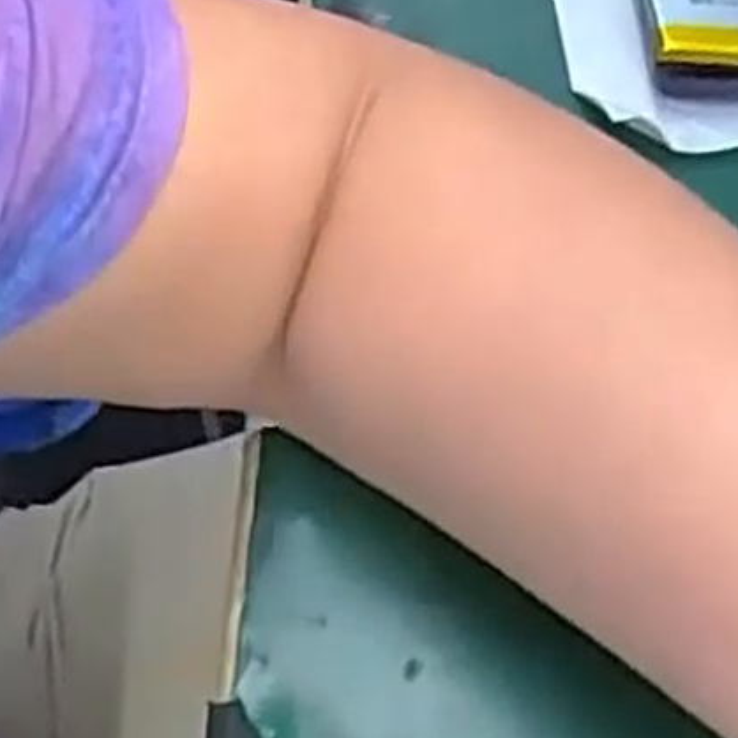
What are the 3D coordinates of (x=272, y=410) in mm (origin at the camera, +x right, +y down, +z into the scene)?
(-23, 10, 338)

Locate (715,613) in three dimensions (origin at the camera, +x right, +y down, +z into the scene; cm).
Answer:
(6.2, 4.3, 25.1)

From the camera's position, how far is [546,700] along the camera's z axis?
1.098 ft

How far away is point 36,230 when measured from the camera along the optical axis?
0.248m

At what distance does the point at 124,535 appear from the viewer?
1.737ft

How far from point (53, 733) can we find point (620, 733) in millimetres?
216

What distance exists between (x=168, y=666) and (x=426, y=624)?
0.507 feet

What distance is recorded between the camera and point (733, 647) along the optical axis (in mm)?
250

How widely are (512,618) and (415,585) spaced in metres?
0.025

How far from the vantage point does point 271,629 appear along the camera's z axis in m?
0.343

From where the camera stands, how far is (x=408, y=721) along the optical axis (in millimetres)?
333

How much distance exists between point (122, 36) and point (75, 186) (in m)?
0.029

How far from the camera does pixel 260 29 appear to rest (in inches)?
12.06

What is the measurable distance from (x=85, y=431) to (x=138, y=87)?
0.360m

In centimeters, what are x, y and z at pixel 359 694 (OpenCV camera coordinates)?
(-0.2, 7.5, 33.6)

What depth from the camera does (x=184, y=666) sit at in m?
0.472

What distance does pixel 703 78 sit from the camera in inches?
16.14
